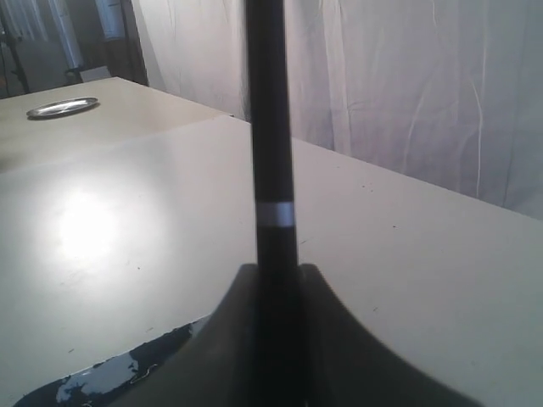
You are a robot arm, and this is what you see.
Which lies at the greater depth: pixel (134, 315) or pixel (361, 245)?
pixel (361, 245)
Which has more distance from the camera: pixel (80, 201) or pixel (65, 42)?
pixel (65, 42)
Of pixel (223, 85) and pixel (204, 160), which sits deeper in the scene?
pixel (223, 85)
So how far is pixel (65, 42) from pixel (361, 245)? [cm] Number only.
312.9
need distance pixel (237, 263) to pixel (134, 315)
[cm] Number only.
13.1
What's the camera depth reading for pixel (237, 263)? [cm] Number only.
51.5
